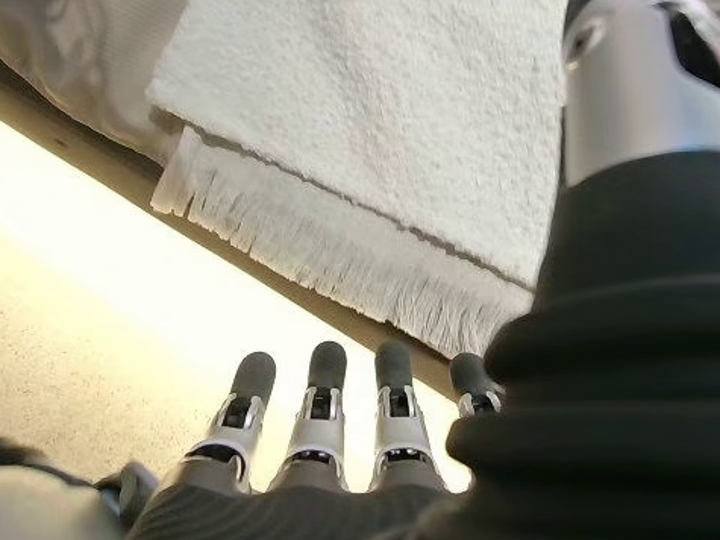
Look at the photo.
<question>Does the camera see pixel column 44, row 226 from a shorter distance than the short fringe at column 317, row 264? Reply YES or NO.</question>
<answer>NO</answer>
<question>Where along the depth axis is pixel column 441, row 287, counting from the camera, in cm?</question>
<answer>29.8 cm</answer>
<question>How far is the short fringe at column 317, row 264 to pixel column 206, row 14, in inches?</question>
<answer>7.1 in</answer>
